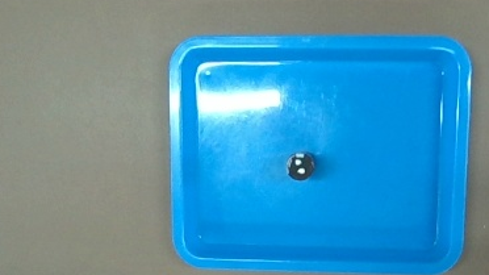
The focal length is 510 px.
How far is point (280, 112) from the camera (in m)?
0.594
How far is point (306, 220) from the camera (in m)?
0.608
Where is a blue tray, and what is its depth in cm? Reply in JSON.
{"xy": [375, 108], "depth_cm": 58.8}
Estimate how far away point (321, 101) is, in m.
0.590
